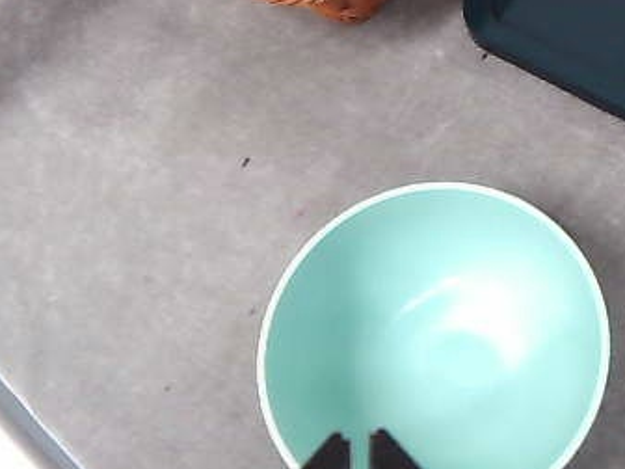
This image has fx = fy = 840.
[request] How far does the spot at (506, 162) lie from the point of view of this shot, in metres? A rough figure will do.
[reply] Approximately 0.36 metres
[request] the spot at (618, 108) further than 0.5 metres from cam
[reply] No
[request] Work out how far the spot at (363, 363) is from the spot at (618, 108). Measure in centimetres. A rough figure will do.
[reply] Approximately 15 centimetres
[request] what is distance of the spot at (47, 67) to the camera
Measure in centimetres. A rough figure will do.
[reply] Approximately 48 centimetres
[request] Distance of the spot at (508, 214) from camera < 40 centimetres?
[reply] Yes
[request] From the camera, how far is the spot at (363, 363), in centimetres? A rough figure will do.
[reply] Approximately 33 centimetres
